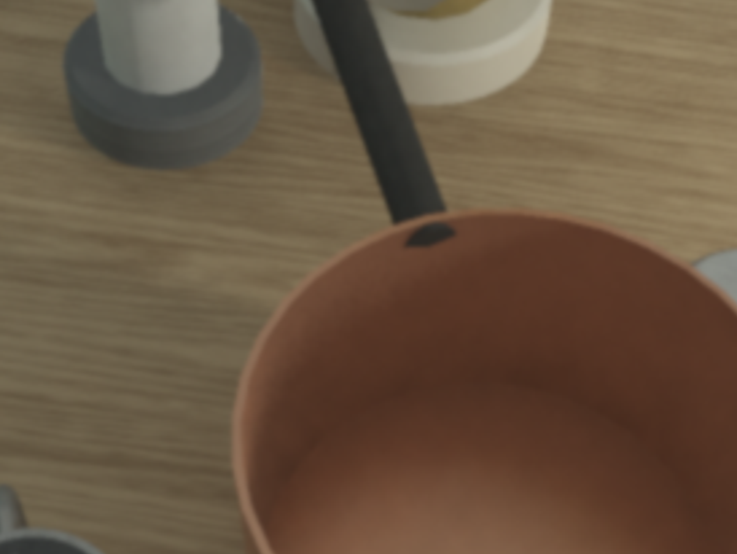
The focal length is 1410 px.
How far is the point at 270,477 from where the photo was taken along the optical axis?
21.94 inches

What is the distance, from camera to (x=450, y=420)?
1.998ft

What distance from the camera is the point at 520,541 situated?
1.882 feet

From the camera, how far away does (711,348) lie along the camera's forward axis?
53.4 centimetres

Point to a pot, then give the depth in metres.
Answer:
(501,474), 0.593 metres

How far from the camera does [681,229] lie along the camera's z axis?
0.686m
